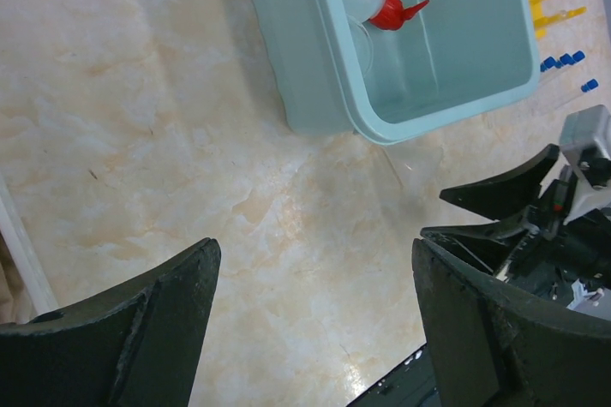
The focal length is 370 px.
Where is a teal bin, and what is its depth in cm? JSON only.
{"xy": [451, 68], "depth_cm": 39.2}
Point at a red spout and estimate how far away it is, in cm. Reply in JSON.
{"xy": [392, 14], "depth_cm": 37.9}
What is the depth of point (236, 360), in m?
0.342
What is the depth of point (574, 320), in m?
0.071
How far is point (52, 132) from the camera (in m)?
0.273
